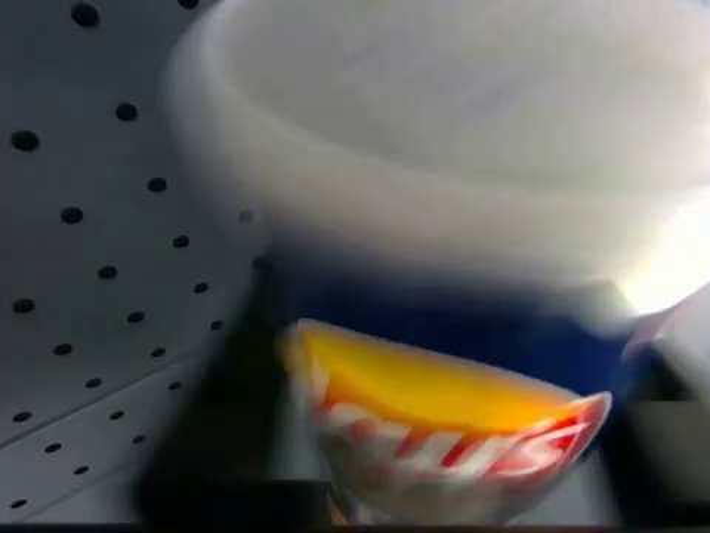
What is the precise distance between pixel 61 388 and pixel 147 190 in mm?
92

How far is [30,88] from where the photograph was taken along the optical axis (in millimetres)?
148

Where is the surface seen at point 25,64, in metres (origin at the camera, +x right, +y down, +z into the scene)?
(-0.093, -0.057, 0.144)

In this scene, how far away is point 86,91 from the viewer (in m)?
0.155

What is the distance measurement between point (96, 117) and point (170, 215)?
43 millimetres

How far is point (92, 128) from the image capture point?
0.528 feet

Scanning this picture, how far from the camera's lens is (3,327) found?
17.8 centimetres

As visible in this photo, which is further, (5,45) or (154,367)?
(154,367)

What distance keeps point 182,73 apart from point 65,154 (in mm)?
45

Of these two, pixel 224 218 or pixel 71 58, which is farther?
pixel 224 218

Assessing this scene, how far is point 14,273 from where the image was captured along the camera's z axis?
0.171 metres

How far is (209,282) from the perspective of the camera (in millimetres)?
215

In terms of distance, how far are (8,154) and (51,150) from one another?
0.011m

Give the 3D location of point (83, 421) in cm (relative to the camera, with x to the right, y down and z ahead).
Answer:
(-11.7, 6.8, 21.8)

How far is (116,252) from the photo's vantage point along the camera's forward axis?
186mm

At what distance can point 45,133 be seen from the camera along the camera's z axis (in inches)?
6.11
